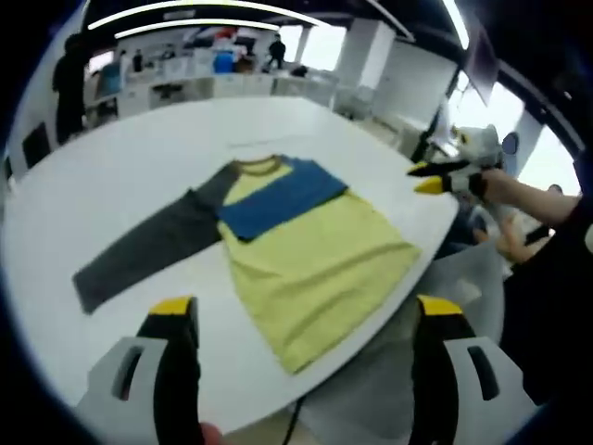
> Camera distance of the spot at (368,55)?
2891 millimetres from the camera.
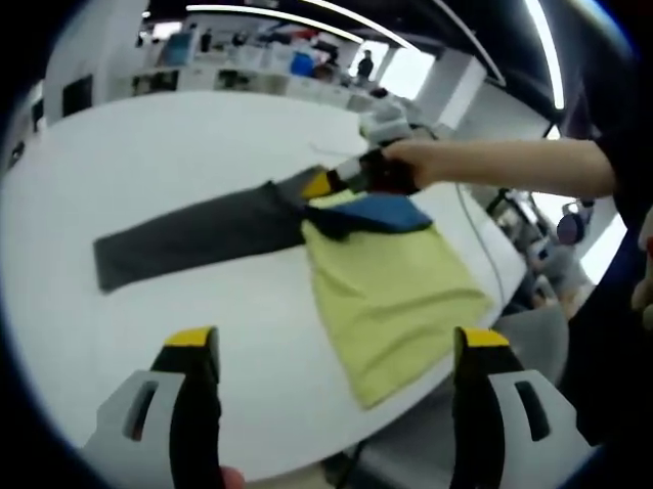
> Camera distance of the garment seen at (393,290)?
306 millimetres from the camera.
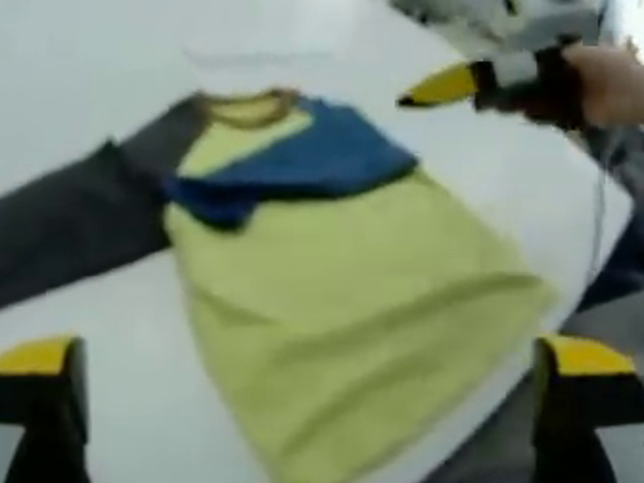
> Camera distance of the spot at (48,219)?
298 millimetres from the camera.
